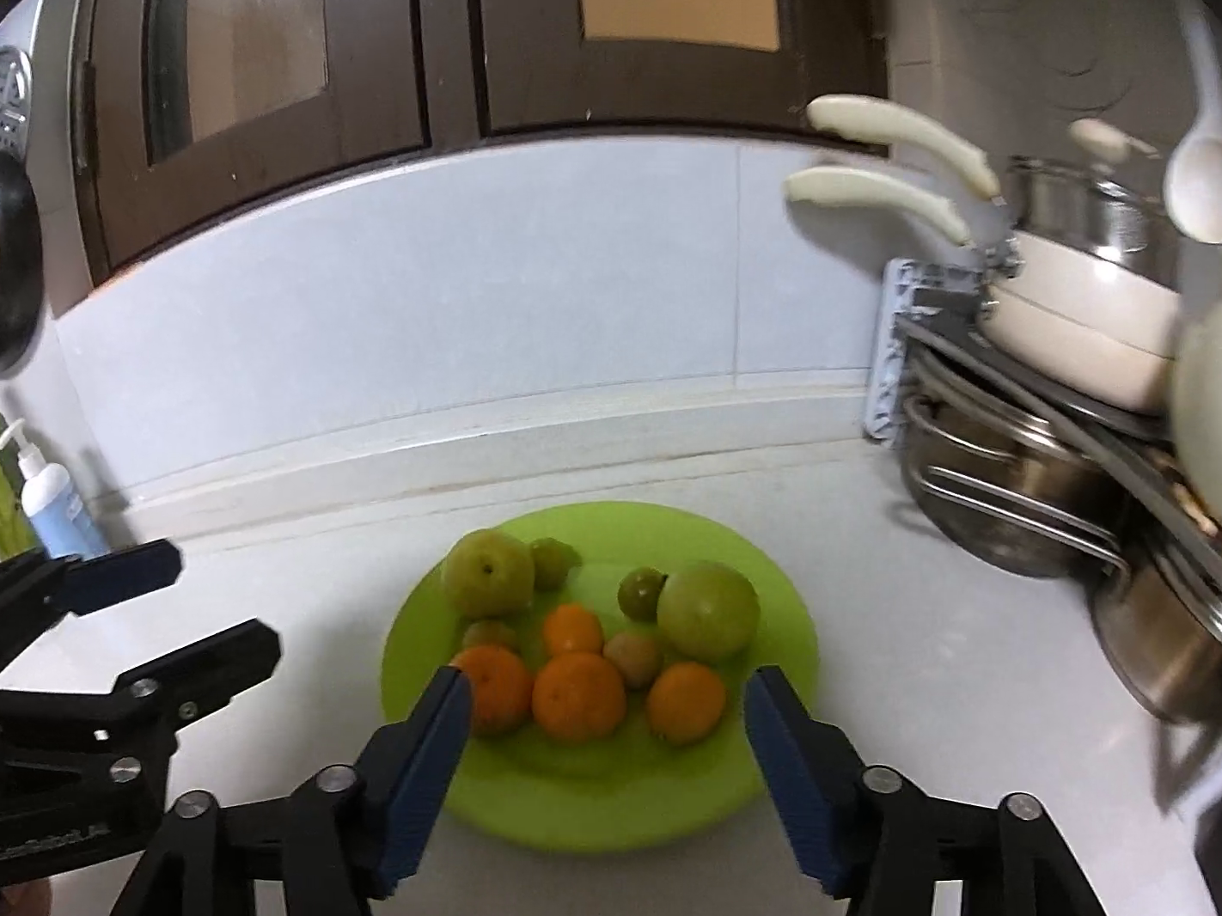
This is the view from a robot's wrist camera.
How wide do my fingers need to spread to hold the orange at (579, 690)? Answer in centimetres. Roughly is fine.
Probably around 4 centimeters.
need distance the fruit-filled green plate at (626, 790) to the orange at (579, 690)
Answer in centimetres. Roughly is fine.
About 5 centimeters, straight-line.
